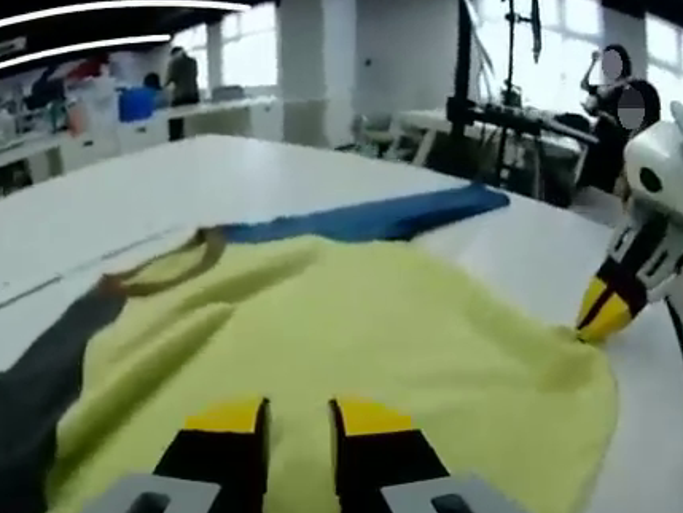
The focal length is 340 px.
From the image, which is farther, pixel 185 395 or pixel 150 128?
pixel 150 128

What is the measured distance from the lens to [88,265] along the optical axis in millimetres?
283

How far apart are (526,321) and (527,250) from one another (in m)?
0.15

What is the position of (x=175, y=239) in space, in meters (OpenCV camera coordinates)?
(-0.182, -0.019, 0.341)

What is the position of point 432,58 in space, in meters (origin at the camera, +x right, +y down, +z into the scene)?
(1.258, -2.549, 3.755)

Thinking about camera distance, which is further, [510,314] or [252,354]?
[510,314]

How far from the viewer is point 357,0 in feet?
12.89

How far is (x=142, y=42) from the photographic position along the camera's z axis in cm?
452.3

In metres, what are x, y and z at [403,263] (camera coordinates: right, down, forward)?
(0.058, 0.007, 0.310)

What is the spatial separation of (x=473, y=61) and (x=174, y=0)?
5.12m

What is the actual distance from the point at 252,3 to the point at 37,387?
5960mm

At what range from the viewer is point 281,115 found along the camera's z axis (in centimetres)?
295.2

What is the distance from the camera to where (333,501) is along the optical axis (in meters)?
0.12

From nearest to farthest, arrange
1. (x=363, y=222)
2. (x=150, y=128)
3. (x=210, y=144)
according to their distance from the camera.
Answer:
(x=363, y=222) < (x=210, y=144) < (x=150, y=128)

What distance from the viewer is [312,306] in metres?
0.25

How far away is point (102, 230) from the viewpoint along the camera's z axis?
35.8 cm

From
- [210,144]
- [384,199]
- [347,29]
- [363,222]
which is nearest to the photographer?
[363,222]

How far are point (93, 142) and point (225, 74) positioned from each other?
4.04 m

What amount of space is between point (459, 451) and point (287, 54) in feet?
15.24

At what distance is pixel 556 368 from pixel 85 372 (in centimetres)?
31.0

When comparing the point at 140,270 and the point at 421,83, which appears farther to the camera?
the point at 421,83

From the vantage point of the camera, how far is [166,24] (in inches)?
176.77

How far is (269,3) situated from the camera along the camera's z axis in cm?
401.0
